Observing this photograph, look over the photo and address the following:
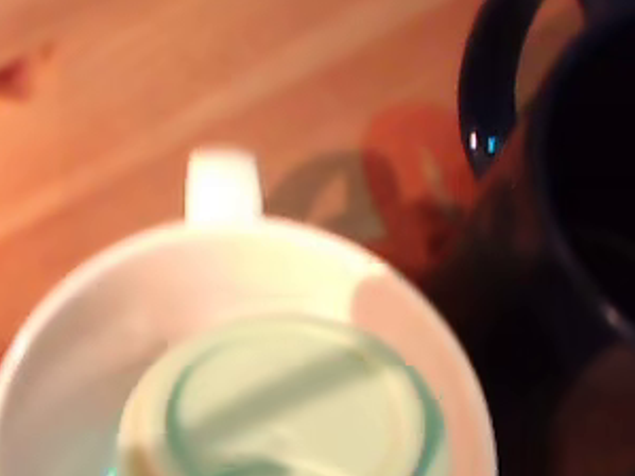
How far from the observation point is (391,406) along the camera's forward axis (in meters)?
0.10

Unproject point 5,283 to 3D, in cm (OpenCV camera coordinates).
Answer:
(-7.9, 1.2, 23.9)

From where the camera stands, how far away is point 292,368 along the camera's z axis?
104 millimetres

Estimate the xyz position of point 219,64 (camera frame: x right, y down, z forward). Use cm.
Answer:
(-2.8, -5.0, 27.6)

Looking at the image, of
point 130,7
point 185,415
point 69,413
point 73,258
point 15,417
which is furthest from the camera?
point 130,7

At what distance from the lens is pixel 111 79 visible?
269mm

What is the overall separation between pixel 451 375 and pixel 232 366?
0.07m

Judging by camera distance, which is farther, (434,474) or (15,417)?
(15,417)

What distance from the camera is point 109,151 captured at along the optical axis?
0.851 ft

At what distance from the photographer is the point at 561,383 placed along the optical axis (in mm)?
179

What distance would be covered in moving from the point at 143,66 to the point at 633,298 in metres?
0.15

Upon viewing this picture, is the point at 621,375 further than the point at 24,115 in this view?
No

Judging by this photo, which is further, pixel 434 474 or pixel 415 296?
pixel 415 296

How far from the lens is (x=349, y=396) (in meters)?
0.10

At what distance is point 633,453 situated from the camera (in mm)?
186

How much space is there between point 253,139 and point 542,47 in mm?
93

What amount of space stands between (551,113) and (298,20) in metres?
0.13

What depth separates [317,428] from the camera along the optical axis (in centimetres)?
9.9

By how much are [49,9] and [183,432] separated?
0.681 feet

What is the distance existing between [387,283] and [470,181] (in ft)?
0.36

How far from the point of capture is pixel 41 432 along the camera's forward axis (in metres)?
0.16

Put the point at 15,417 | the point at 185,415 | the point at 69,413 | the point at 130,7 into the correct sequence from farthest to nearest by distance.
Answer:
the point at 130,7, the point at 69,413, the point at 15,417, the point at 185,415

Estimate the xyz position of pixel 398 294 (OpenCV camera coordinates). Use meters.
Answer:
(0.014, 0.010, 0.168)
